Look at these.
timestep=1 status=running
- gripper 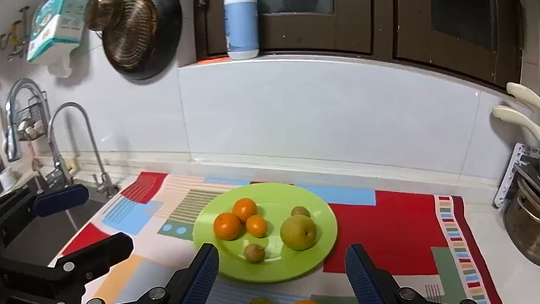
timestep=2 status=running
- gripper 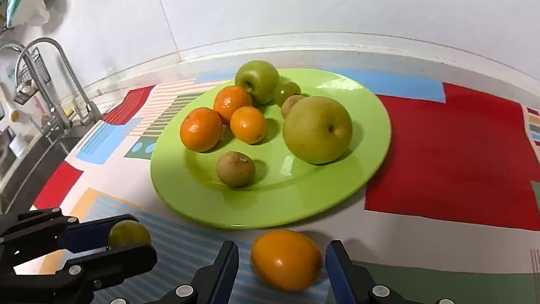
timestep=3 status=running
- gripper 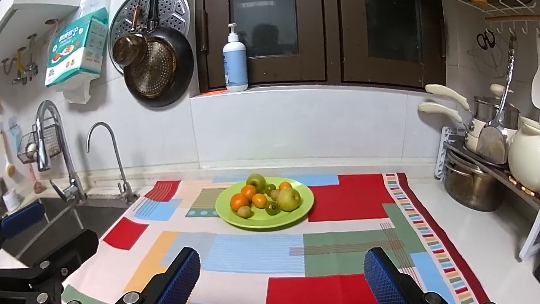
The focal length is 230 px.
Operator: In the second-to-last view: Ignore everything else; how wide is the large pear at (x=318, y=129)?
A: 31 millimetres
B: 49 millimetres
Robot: B
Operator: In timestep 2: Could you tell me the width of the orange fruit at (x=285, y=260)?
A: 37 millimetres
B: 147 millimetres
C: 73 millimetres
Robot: A
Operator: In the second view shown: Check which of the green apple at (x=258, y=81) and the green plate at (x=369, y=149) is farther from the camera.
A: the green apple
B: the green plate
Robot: A
